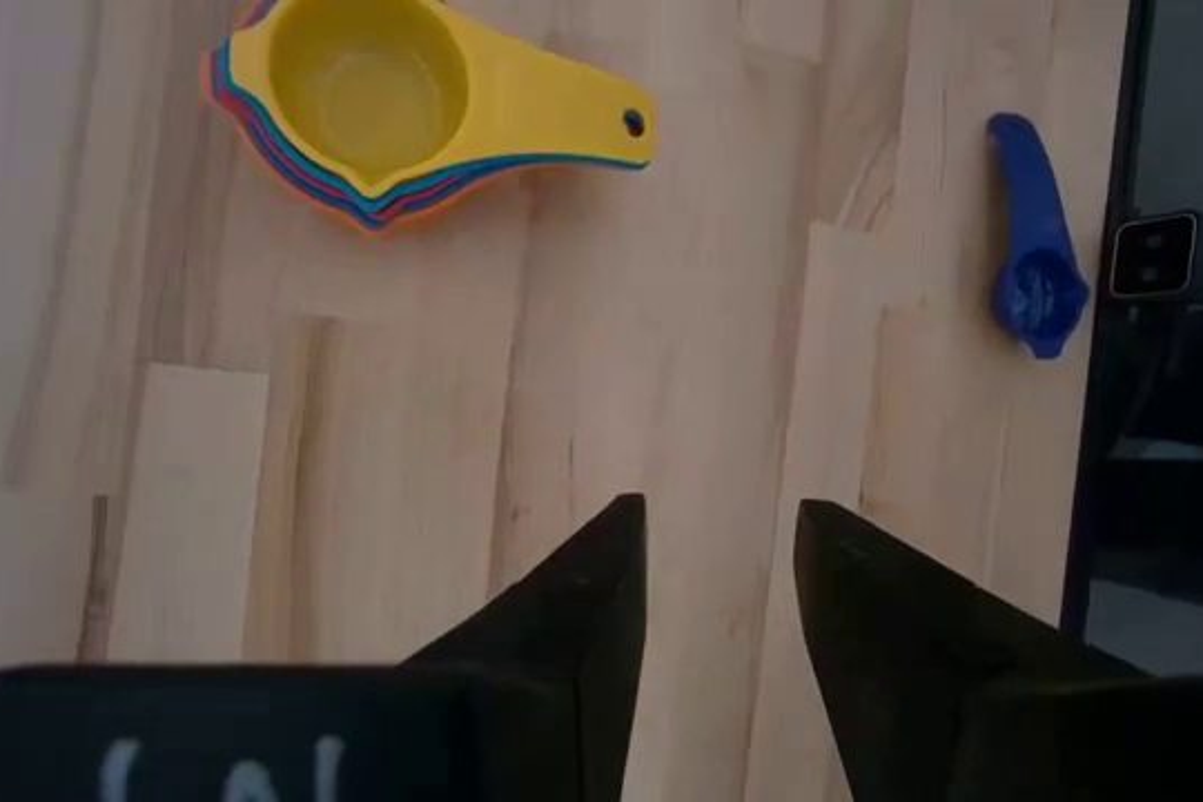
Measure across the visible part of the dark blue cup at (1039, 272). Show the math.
Actual size ~ 12.4 cm
Edges: (1036, 131), (1041, 358)
Size in pixels = sqrt((1041 - 1036)**2 + (358 - 131)**2) = 227 px
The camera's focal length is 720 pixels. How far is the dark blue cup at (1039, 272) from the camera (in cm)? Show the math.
Depth = focal length * actual size / size in pixels = 720 * 12.4 / 227 = 39.3 cm
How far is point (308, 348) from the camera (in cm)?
28.7
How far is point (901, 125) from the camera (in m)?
0.375
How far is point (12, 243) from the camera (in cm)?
25.4
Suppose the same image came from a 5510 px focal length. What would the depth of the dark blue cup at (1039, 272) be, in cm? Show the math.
Depth = focal length * actual size / size in pixels = 5510 * 12.4 / 227 = 301.0 cm
